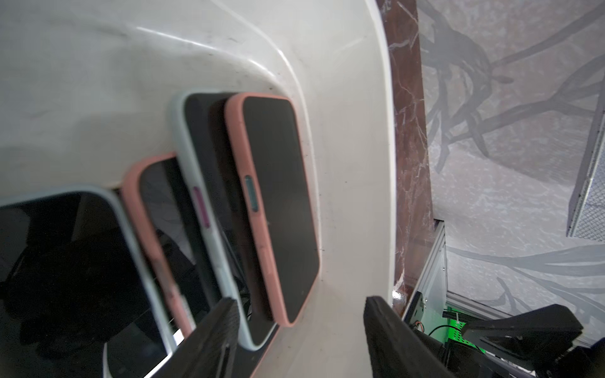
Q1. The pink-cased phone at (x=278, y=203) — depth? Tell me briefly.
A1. From the lens, the pink-cased phone at (x=278, y=203) is about 13.4 centimeters away.

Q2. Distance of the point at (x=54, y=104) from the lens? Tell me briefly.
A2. The range from the camera to the point at (x=54, y=104) is 9.1 centimeters.

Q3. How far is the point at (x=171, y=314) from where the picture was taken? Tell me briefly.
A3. In this image, the depth of the point at (x=171, y=314) is roughly 10.8 centimeters.

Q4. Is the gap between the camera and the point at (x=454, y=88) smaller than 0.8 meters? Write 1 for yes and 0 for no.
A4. 1

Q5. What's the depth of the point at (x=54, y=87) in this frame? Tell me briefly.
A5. The distance from the camera to the point at (x=54, y=87) is 9.1 centimeters.

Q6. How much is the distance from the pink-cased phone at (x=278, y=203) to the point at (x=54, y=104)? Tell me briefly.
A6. As the crow flies, the pink-cased phone at (x=278, y=203) to the point at (x=54, y=104) is 11.0 centimeters.

